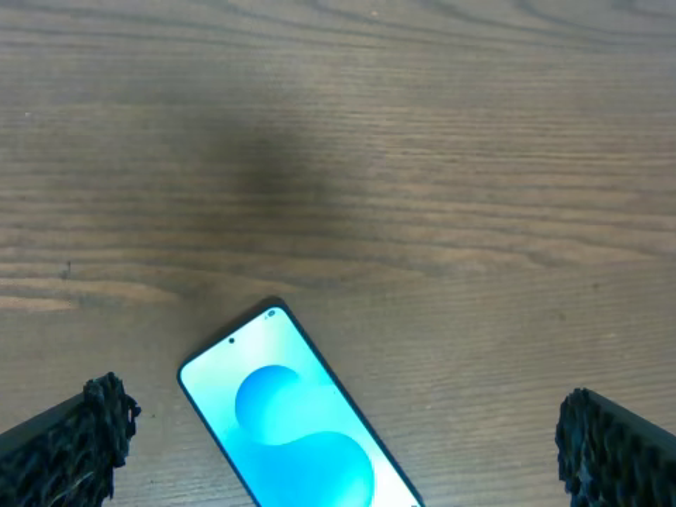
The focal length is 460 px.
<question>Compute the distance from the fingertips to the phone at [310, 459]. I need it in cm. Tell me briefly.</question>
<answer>Looks like 18.4 centimeters.</answer>
